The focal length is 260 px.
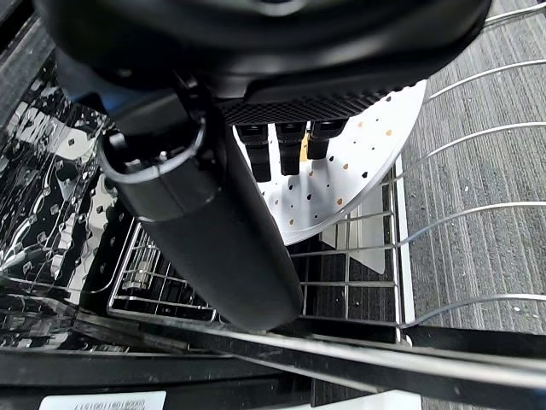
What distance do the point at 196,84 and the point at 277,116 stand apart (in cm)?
3.0

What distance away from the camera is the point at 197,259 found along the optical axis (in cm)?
6.6

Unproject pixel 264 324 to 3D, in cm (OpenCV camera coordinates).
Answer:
(-0.2, 4.0, 9.4)

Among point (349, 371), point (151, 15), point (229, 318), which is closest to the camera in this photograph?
point (151, 15)

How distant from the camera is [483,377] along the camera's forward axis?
0.106 meters

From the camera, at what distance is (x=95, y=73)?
0.047 m

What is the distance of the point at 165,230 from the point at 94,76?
3.2 centimetres

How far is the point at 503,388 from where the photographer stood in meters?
0.101

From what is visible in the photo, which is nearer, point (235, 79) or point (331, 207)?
point (235, 79)

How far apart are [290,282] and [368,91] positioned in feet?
0.198

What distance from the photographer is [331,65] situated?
4.9 centimetres

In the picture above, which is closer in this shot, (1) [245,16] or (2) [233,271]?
(1) [245,16]

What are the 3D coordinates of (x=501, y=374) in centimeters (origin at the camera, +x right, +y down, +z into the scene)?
(9.4, 6.6, 10.3)

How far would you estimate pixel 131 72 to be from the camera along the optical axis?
0.046 metres

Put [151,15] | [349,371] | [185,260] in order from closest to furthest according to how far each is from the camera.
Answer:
[151,15] → [185,260] → [349,371]

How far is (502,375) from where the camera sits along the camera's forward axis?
103 mm

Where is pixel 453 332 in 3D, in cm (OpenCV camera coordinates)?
(9.2, 6.0, 12.9)

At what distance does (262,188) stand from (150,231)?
0.490 feet

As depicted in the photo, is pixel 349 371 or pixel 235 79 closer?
pixel 235 79

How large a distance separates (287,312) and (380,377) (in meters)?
0.074

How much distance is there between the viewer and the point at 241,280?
75 millimetres

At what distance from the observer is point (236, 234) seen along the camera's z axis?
0.213 feet

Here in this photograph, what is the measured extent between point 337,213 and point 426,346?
83mm
